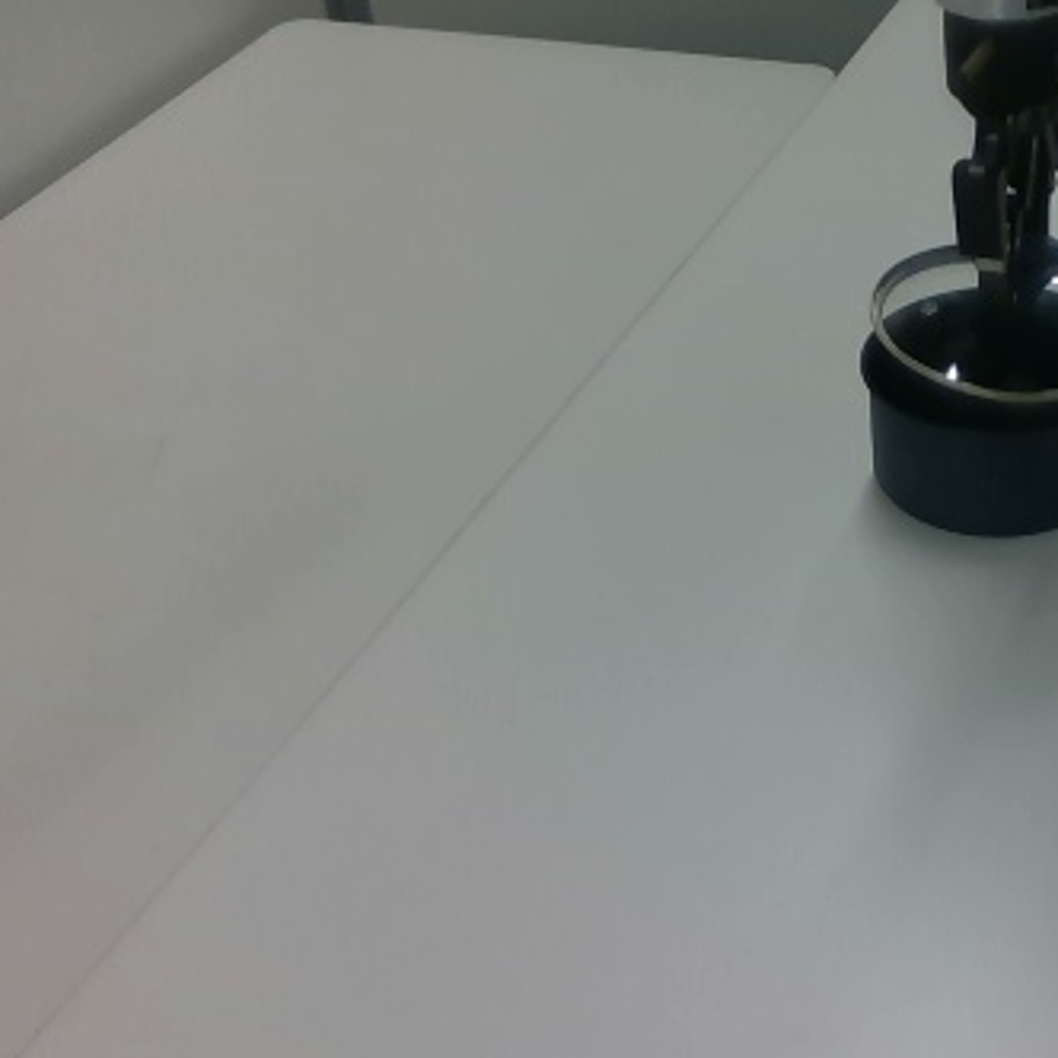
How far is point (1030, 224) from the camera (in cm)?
118.1
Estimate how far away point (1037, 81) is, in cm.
105.8
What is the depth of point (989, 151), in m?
1.073
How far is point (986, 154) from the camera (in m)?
1.072
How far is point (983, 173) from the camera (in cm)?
106.0
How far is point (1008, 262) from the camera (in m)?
1.123
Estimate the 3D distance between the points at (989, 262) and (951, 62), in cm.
11.8
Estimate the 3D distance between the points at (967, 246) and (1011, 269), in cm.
4.0
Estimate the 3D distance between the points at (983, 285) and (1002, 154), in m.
0.085
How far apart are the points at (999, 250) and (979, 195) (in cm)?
3.7
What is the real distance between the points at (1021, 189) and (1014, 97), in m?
0.059
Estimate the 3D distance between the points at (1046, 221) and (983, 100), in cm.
12.8
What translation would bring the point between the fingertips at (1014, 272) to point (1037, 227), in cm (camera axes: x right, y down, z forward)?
1.5, -2.8, 1.1
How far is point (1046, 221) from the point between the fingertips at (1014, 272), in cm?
3.8
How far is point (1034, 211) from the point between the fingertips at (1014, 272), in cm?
4.0
